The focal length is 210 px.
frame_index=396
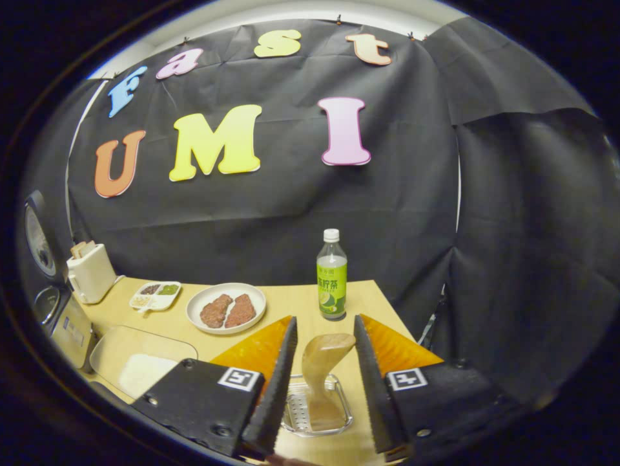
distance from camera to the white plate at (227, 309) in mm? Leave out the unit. 446
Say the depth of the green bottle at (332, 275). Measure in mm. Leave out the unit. 389
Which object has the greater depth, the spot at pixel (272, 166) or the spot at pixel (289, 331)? spot at pixel (272, 166)
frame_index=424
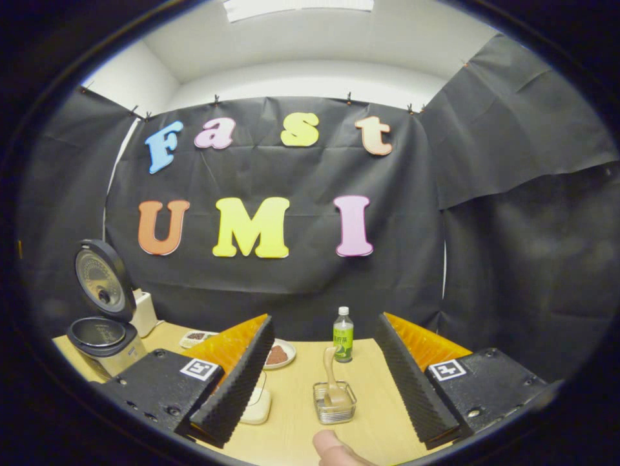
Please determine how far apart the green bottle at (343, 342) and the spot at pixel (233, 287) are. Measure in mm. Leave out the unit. 550
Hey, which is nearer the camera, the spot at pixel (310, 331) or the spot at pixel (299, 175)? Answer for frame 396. spot at pixel (310, 331)
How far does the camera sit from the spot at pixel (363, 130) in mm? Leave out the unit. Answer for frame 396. 611
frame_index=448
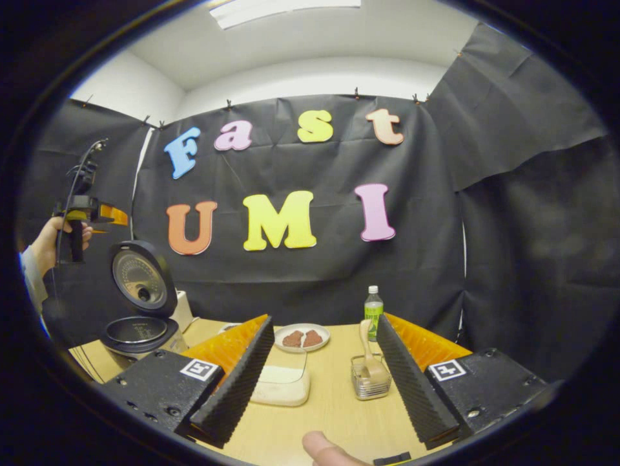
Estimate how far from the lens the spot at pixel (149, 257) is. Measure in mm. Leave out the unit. 403
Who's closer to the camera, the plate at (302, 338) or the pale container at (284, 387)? pale container
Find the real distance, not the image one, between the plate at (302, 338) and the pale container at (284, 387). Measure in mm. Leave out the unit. 343
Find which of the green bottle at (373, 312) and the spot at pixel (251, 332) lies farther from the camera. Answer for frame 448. green bottle at (373, 312)
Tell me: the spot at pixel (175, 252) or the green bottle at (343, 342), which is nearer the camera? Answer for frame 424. green bottle at (343, 342)
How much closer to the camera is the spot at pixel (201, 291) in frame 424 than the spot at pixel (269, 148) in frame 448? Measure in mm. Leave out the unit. 166
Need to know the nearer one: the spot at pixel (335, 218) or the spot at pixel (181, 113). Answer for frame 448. spot at pixel (335, 218)
